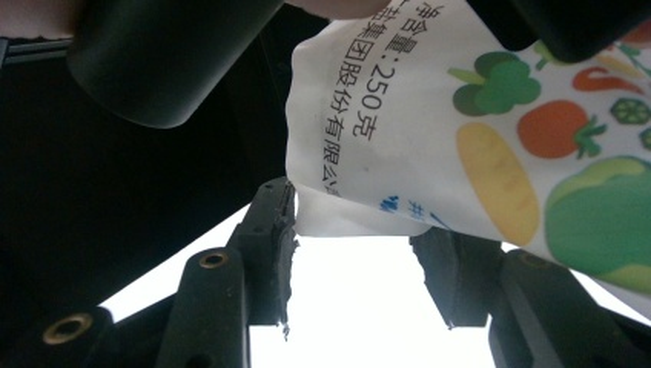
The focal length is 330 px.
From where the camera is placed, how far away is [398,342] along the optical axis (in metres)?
0.23

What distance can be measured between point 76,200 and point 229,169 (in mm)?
536

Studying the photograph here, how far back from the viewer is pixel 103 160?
1.06 meters

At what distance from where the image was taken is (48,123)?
95.0 centimetres

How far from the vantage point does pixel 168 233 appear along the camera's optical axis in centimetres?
119.5

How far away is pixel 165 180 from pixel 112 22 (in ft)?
4.13

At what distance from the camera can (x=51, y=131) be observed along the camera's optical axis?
95.5 cm

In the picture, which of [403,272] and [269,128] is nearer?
[403,272]

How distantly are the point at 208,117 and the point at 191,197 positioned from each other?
0.31 meters

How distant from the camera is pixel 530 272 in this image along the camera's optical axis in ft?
0.21

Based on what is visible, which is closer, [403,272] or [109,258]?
[403,272]

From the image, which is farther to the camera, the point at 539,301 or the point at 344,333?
the point at 344,333

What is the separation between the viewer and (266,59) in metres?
1.30

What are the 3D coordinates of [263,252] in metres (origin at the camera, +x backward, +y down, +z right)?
(-0.076, 0.016, -0.014)

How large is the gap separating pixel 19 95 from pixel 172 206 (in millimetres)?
525

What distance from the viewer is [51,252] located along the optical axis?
38.12 inches

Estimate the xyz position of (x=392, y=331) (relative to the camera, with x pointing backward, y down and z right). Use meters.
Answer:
(-0.234, 0.105, 0.047)

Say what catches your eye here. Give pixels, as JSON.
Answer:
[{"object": "pouch", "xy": [493, 129]}]
